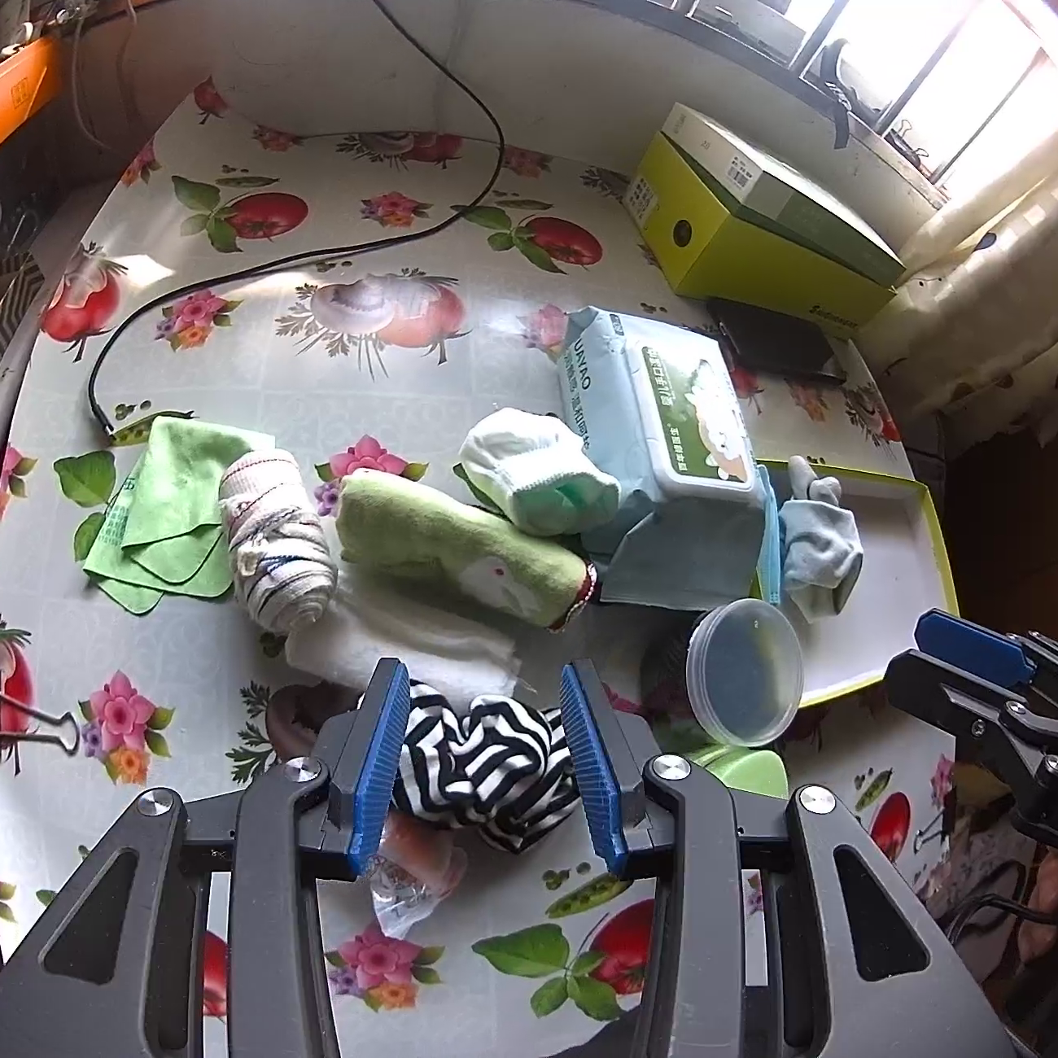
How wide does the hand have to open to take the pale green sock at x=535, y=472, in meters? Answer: Something like 0.07 meters.
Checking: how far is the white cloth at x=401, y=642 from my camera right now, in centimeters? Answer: Somewhere near 22 centimeters.
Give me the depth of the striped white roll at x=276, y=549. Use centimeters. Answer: The striped white roll at x=276, y=549 sits about 19 centimeters away.
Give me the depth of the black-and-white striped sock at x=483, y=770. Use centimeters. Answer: About 18 centimeters.
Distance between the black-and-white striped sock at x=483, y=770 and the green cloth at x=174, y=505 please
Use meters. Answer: Straight line: 0.20 meters.
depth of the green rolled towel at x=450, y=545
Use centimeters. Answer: Roughly 20 centimeters from the viewpoint.
